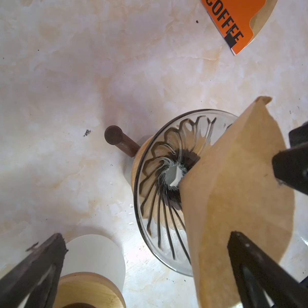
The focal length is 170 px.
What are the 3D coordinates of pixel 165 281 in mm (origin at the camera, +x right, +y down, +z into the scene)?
(17, 195, 291)

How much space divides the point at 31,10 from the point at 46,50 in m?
0.058

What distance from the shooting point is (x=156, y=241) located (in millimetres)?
119

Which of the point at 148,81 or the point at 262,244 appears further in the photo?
the point at 148,81

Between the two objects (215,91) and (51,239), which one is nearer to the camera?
(51,239)

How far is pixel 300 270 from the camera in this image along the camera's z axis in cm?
35.9

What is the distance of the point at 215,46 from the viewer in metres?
0.308

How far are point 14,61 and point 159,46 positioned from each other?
221 mm

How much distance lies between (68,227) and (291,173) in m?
0.270

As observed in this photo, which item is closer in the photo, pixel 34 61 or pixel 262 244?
pixel 262 244

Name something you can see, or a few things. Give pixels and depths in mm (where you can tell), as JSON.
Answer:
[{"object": "dripper", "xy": [156, 149], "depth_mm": 122}, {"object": "coffee filter", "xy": [238, 187]}]

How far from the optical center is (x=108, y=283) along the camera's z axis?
0.176 m

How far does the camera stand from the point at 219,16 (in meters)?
0.292

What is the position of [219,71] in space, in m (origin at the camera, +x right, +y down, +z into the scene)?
(0.118, -0.140, 0.311)

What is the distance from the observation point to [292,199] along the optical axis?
0.115m

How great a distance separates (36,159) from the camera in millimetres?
240

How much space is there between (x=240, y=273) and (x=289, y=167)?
58 millimetres

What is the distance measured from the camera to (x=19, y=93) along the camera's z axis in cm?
23.3
